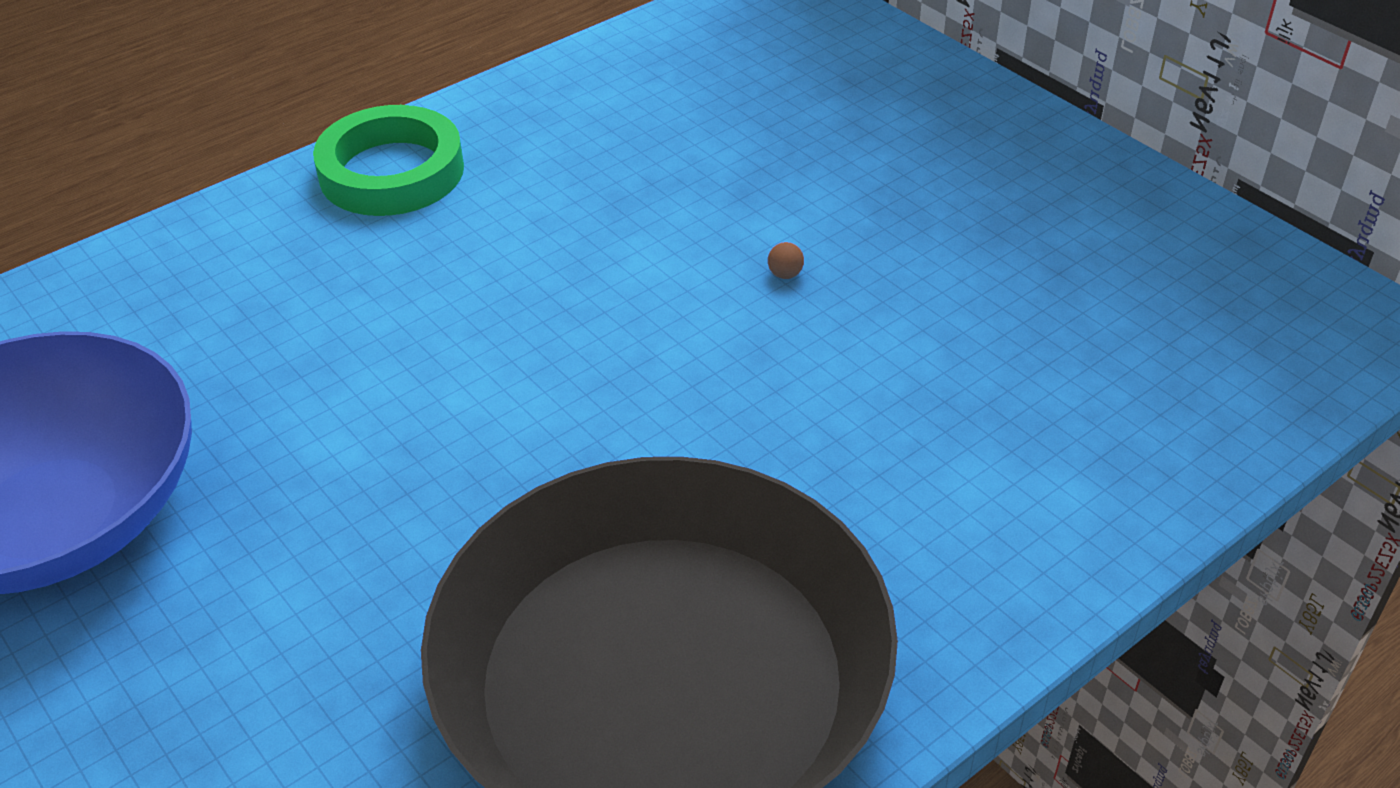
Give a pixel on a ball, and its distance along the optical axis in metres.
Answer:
(785, 260), 0.996 metres

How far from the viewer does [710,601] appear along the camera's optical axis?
0.812m

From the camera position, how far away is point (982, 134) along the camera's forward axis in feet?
3.721

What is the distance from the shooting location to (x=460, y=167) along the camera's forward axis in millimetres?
1099

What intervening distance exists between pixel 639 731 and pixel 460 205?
472 mm

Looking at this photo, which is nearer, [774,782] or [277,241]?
[774,782]

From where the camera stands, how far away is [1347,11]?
3.080ft

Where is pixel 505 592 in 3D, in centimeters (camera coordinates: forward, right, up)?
(80.6, -10.6, -10.8)

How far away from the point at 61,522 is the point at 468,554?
25.8 cm

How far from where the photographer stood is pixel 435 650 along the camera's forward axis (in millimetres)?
748

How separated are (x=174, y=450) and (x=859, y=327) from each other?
17.12 inches

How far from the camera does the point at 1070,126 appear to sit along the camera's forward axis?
3.740 ft

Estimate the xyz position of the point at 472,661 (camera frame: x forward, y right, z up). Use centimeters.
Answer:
(77.3, -11.9, -14.0)

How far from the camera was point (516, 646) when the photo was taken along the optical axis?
0.792 m

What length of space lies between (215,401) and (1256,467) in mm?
642

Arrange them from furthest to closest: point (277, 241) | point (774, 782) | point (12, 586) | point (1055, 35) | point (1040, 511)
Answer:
point (1055, 35), point (277, 241), point (1040, 511), point (12, 586), point (774, 782)

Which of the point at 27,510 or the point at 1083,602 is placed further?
the point at 27,510

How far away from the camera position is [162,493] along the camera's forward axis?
81.4cm
